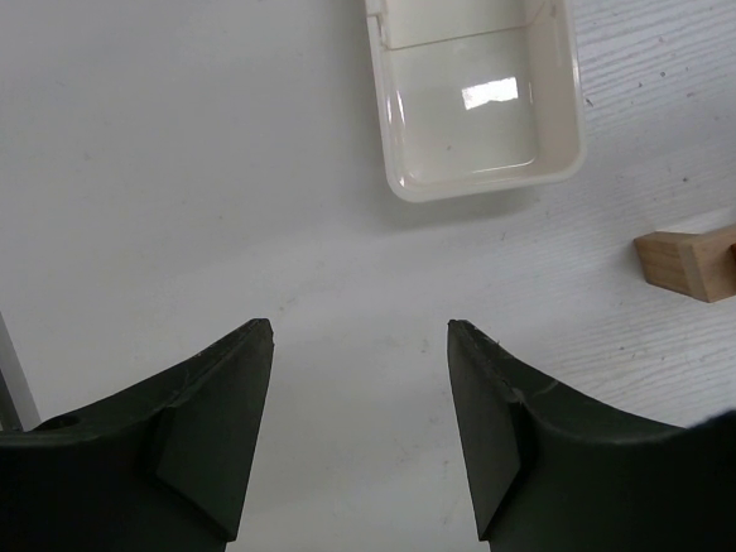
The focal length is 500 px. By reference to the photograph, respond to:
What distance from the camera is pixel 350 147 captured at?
12.15 inches

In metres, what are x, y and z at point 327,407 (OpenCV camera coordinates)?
(-0.027, 0.088, 0.331)

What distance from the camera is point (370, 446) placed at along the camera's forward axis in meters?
0.331

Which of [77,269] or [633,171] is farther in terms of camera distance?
[77,269]

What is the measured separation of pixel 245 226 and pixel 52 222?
0.137 m

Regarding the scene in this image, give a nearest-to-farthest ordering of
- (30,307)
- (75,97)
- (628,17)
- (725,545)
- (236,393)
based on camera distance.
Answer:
(725,545) → (236,393) → (628,17) → (75,97) → (30,307)

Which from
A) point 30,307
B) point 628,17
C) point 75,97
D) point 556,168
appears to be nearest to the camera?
point 556,168

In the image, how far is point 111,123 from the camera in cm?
32.4

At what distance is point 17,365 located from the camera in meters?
0.355

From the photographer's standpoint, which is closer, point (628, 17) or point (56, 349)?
point (628, 17)

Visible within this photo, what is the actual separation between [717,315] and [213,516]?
31.5 centimetres

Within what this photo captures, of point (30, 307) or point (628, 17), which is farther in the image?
point (30, 307)

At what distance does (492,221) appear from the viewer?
0.304m

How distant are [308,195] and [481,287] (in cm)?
12.4

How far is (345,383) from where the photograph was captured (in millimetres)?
328

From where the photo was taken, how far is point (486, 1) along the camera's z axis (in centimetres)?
28.7

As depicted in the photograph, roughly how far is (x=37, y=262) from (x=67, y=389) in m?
0.092

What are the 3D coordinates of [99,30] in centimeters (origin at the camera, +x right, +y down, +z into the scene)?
(-17.3, -15.8, 31.7)

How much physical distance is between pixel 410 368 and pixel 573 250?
126mm

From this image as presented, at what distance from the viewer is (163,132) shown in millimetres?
321

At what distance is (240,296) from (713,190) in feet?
0.983

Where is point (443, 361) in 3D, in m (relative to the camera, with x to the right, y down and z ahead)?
(0.049, 0.056, 0.319)

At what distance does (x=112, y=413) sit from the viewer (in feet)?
0.263
